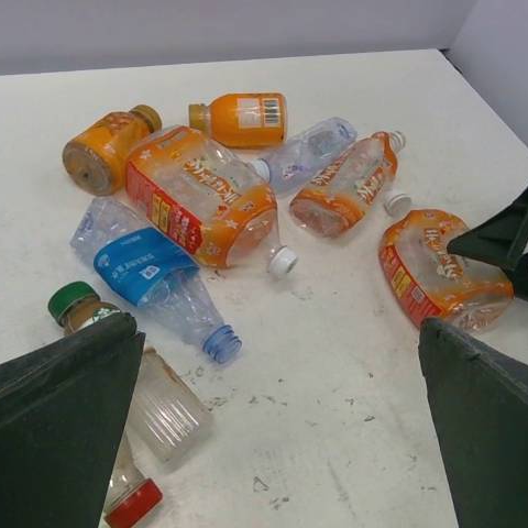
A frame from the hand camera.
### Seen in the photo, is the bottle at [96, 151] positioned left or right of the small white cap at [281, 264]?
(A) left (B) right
(A) left

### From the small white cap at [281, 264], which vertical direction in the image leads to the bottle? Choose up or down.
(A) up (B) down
(A) up

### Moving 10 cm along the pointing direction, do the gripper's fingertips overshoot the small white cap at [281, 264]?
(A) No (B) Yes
(A) No

